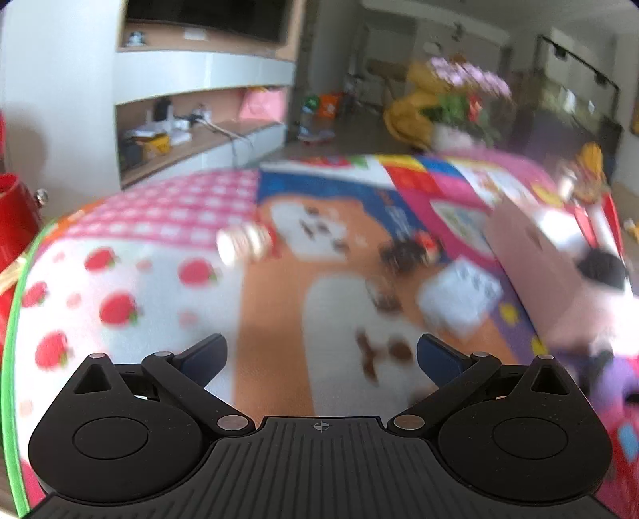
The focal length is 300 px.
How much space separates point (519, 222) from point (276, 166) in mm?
326

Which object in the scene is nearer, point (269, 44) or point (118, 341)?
point (118, 341)

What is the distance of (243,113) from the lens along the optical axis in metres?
2.014

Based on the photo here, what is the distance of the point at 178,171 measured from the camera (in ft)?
4.037

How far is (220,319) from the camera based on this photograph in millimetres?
182

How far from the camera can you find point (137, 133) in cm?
105.4

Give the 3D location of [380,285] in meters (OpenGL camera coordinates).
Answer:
(0.048, -0.018, -0.237)

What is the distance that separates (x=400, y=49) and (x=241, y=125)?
453.0 centimetres

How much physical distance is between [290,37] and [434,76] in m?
1.428

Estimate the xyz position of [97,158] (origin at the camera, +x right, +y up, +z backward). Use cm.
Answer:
(-75.2, 35.4, -75.4)

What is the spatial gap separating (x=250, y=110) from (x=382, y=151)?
136.2cm

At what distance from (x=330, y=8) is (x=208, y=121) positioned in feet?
9.253

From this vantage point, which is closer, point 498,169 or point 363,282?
point 363,282

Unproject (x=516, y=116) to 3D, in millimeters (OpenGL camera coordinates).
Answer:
(1744, 1310, -2003)

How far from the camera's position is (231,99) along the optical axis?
186.3 cm

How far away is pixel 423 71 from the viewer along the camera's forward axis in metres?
1.772

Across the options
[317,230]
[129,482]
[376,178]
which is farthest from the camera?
[376,178]

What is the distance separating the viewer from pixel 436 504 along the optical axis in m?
0.036

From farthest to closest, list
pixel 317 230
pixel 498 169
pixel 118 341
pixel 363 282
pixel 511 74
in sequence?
pixel 511 74
pixel 498 169
pixel 317 230
pixel 363 282
pixel 118 341

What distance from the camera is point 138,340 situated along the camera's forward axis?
0.502ft

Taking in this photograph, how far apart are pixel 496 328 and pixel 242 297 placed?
20.2 cm

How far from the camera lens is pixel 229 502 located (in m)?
0.037

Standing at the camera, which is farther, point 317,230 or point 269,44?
point 269,44
